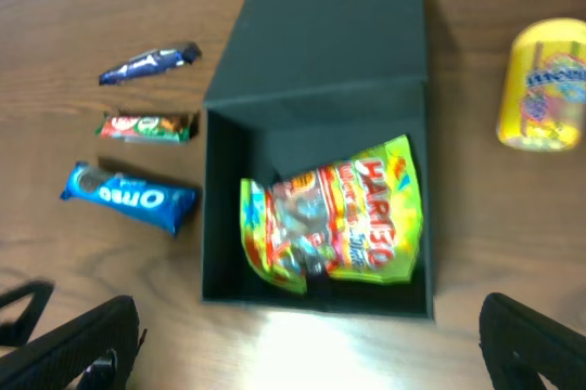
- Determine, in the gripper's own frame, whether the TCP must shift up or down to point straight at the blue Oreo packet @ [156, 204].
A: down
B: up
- A: down
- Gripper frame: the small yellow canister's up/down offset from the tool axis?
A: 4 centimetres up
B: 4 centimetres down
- A: 4 centimetres up
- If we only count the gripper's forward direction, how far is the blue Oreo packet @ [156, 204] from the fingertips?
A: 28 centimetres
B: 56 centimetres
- A: 28 centimetres
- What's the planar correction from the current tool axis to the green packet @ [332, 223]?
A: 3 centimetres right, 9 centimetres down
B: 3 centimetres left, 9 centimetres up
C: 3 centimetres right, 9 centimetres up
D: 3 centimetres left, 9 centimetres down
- A: 3 centimetres right, 9 centimetres down
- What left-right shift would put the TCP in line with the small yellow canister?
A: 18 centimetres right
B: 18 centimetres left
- A: 18 centimetres right
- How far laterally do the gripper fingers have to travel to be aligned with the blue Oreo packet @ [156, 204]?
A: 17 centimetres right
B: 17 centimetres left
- B: 17 centimetres left
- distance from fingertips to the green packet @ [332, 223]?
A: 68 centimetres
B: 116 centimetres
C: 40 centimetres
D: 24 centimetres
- D: 24 centimetres
